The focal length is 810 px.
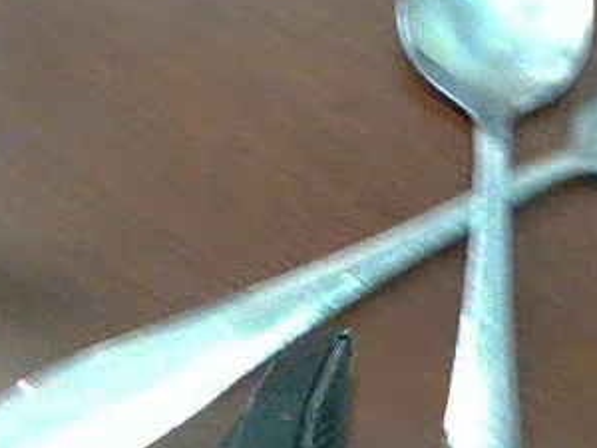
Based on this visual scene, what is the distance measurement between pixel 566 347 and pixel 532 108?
0.161ft

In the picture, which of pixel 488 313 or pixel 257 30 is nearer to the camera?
pixel 488 313

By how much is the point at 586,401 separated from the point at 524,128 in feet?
0.180

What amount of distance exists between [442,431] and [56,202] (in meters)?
0.075

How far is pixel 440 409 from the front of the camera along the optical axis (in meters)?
0.114

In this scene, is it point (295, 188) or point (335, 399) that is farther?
point (295, 188)

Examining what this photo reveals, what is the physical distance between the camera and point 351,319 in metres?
0.126

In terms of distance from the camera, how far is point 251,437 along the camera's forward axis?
82 millimetres

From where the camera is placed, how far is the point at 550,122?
0.476 feet

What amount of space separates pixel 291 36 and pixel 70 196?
5.1cm

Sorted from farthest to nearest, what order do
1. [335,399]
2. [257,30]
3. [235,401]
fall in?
[257,30], [235,401], [335,399]

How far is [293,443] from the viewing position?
0.263 feet

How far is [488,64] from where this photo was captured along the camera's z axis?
0.488 ft

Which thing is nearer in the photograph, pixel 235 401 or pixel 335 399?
pixel 335 399

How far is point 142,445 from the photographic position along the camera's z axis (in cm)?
11.7

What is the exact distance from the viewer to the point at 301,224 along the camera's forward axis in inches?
5.31

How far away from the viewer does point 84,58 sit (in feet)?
0.525

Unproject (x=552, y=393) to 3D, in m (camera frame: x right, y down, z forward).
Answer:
(0.037, 0.025, 0.113)

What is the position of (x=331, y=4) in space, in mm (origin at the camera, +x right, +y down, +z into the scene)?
(7, -44, 164)

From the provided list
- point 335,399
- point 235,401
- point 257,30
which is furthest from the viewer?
point 257,30

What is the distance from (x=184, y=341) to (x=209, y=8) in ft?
0.241

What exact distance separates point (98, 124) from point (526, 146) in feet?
0.253

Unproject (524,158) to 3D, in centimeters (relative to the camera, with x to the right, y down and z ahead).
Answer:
(4.1, -1.2, 14.1)
